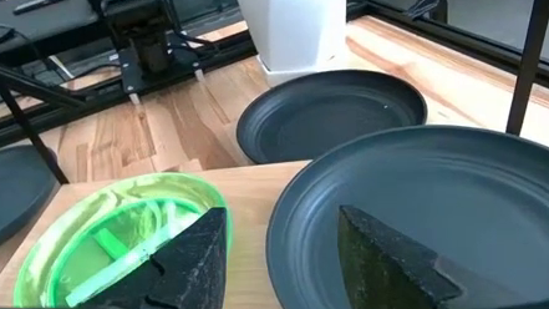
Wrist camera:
viewer distance to the spot at 413,131	12.3 inches.
viewer distance to the spot at 120,196	13.3 inches.
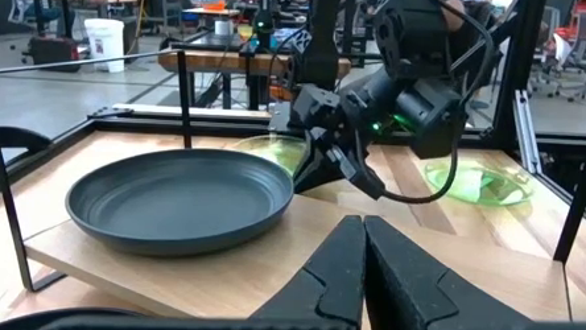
viewer distance to the spot at 374,263	3.3 inches.
viewer distance to the spot at 292,143	30.3 inches.
